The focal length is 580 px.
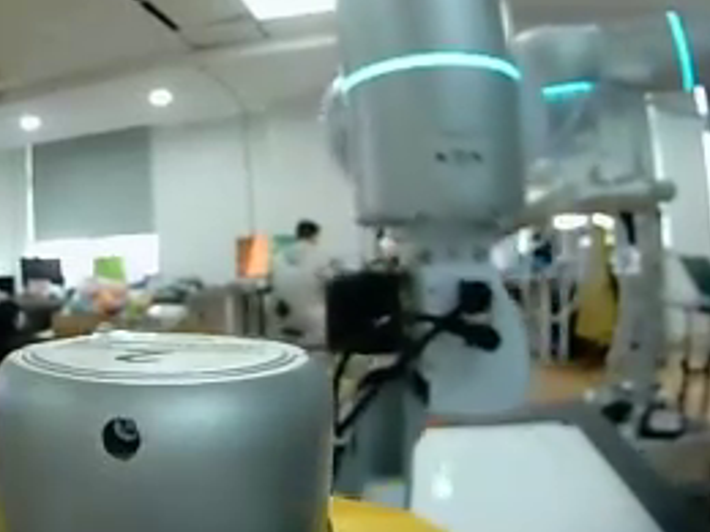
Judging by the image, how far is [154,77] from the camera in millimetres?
4214

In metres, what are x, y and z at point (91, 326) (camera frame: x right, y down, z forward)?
(-1.065, 0.255, 2.181)

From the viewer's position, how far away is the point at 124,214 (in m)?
5.395

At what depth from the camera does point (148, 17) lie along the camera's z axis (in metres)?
3.341

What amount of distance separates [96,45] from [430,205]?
4.124 m

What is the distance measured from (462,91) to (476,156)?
0.103 feet

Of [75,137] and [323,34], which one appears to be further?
[75,137]

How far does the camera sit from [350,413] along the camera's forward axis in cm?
28.6

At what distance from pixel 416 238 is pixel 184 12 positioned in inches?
144.14

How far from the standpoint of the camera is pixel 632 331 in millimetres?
2243

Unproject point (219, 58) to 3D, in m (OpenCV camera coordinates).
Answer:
(-0.957, -1.570, 4.085)

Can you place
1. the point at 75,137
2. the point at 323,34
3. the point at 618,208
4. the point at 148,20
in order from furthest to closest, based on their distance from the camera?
the point at 75,137
the point at 323,34
the point at 148,20
the point at 618,208

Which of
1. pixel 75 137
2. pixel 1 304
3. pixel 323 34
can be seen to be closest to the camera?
pixel 323 34

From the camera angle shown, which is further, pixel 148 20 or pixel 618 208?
pixel 148 20

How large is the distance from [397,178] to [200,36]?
160.17 inches

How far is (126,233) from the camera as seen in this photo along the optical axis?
17.723 ft

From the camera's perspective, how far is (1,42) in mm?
3169

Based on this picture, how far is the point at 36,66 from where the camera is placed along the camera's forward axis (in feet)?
12.373

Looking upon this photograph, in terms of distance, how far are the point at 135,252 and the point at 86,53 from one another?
7.348 ft

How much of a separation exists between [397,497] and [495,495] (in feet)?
1.192

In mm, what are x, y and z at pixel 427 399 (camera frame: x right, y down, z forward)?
(37, 63, 273)

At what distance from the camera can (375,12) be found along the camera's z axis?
0.273 m

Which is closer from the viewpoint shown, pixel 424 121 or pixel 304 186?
pixel 424 121
